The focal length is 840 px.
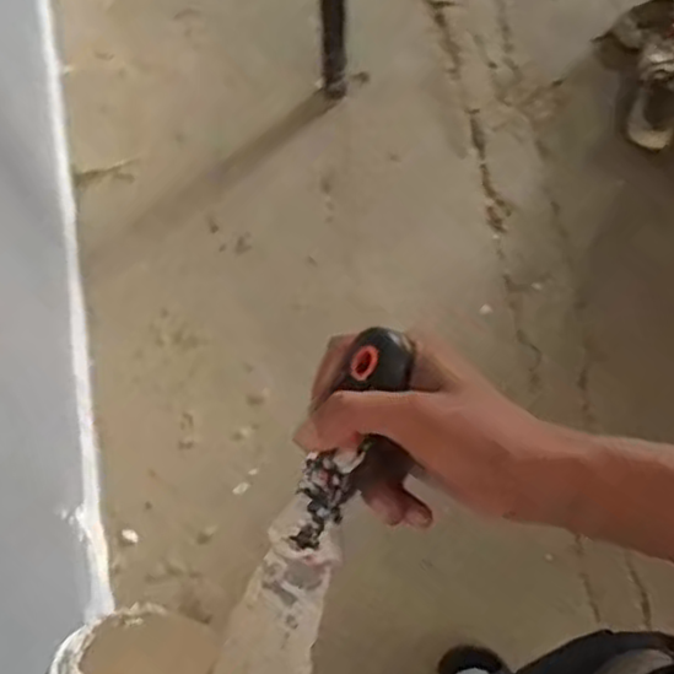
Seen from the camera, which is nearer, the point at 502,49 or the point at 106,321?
the point at 106,321

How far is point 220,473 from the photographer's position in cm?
152.8

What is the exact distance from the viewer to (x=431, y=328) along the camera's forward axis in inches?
65.74

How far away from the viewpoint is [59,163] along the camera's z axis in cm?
169.4

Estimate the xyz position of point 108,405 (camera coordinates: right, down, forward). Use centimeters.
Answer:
(-42.1, 12.8, 159.1)

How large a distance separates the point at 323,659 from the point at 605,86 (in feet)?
4.130

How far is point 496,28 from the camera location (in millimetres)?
1965

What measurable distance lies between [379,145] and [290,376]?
53.1 cm

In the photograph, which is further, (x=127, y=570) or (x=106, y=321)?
(x=106, y=321)

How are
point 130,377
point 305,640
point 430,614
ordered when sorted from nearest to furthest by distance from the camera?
point 305,640 → point 430,614 → point 130,377

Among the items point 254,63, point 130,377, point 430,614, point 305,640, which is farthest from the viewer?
point 254,63

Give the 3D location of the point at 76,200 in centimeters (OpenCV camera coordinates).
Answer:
(-50.9, -26.7, 169.8)

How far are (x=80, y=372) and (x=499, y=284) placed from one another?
804 mm

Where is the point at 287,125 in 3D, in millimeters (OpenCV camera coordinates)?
(-102, -443, 1789)

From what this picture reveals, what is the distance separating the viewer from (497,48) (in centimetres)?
190.7

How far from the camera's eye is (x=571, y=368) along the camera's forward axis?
168.4cm

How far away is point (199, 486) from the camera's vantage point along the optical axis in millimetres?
1519

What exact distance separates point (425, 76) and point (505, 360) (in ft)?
2.133

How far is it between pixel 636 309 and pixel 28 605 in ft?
4.113

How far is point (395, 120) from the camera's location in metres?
1.782

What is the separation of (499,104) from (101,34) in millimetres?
957

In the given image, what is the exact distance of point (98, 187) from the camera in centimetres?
170.1

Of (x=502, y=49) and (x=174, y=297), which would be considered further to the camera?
(x=502, y=49)
